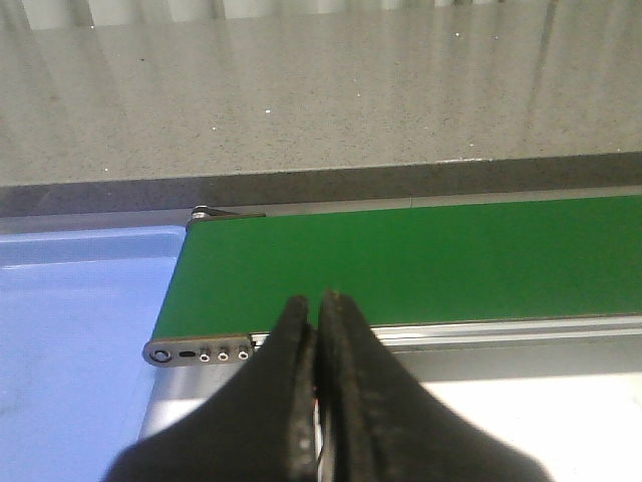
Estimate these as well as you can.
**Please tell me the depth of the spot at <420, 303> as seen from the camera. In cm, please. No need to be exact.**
38 cm

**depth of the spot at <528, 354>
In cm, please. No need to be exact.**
43 cm

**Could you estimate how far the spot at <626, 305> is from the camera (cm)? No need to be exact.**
37 cm

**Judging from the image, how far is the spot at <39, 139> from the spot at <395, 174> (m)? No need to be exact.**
0.44 m

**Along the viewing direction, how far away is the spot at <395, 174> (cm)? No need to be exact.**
52 cm

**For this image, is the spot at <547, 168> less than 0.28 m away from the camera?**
no

